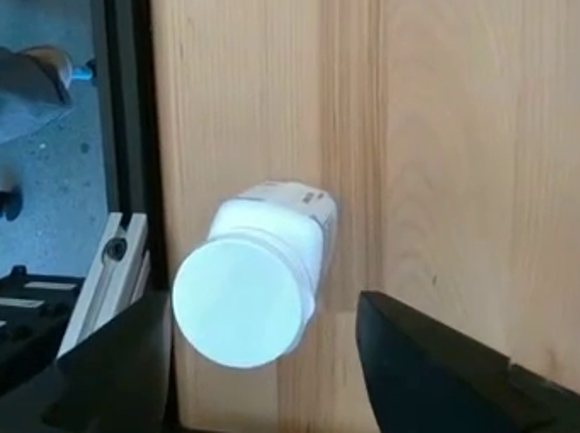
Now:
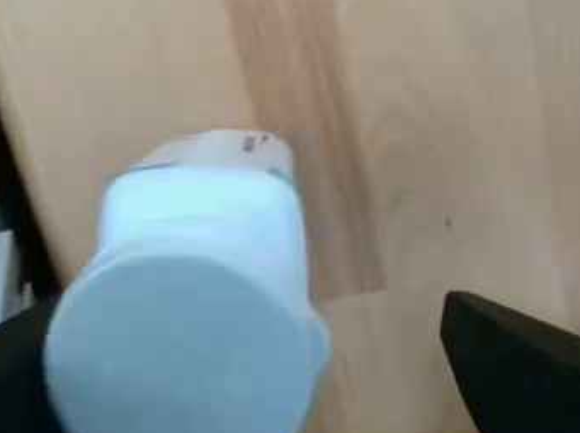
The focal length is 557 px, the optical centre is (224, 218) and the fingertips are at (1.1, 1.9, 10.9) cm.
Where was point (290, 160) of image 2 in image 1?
[334, 214]
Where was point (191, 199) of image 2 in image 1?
[266, 221]
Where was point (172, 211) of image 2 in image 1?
[254, 225]
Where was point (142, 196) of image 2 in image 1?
[238, 213]
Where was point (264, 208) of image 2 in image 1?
[303, 238]
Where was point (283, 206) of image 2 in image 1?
[314, 240]
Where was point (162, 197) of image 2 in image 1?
[249, 217]
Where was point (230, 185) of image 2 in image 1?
[288, 220]
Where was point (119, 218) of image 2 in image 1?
[226, 222]
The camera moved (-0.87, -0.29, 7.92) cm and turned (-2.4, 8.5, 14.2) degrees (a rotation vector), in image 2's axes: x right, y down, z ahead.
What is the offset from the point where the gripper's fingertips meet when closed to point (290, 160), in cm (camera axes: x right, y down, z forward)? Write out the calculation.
In image 1: (334, 214)
Lens distortion: small
With the camera's turn undone = (334, 214) rotated by (2.4, -8.5, -14.2) degrees = (244, 175)
Parallax in x = 244 - 290 = -46 px
Pixels from centre = 244 - 224 = 20 px
Depth = (focal length × move right - pixels from centre × move ahead) / parallax = (557 × (-0.87) - 20 × 7.92) / (-46) = (-484.59 - 158.4) / (-46) = -642.99 / (-46) = 14.0 cm
Right of the camera = (x - centre x) × depth / focal length = (290 - 224) × 14.0 / 557 = 1.7 cm
Down from the camera = (y - centre y) × depth / focal length = (160 - 218) × 14.0 / 557 = -1.5 cm
From the fingertips = (right, down, depth) - fingertips = (1.7, -1.5, 14.0) - (1.1, 1.9, 10.9) = (0.6, -3.4, 3.1) cm
Between the fingers? no
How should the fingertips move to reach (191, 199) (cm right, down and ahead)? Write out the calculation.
In image 1: (266, 221)
Lens distortion: small, but the shift is too small to rely on once the turn is undone
Estimated depth ≈ 9.1 cm
Right of the camera = (x - centre x) × depth / focal length = (191 - 224) × 9.1 / 557 = -0.5 cm
Down from the camera = (y - centre y) × depth / focal length = (199 - 218) × 9.1 / 557 = -0.3 cm
From the fingertips = (right, down, depth) - fingertips = (-0.5, -0.3, 9.1) - (1.1, 1.9, 10.9) = (-1.6, -2.2, -1.8) cm
Between the fingers? no
